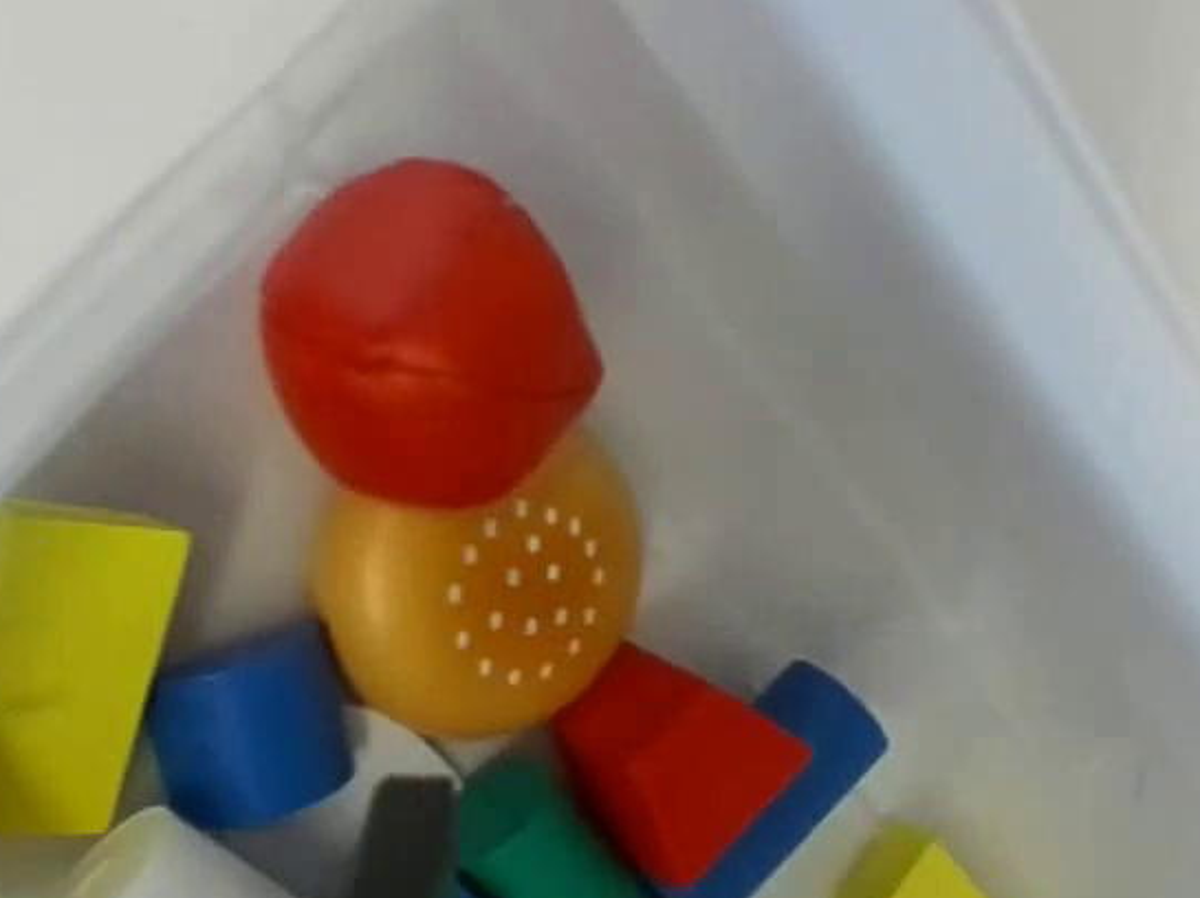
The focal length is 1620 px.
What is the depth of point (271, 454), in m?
0.309
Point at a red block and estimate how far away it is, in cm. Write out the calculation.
Location: (679, 756)
Endpoints: (591, 688), (745, 829)
Size in pixels = √((745 - 591)² + (829 - 688)²) = 209 px
True size ≈ 4.3 cm
Distance = focal length × true size / size in pixels = 1620 × 4.3 / 209 = 33.3 cm
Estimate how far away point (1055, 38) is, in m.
0.396
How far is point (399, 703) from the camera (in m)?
0.314
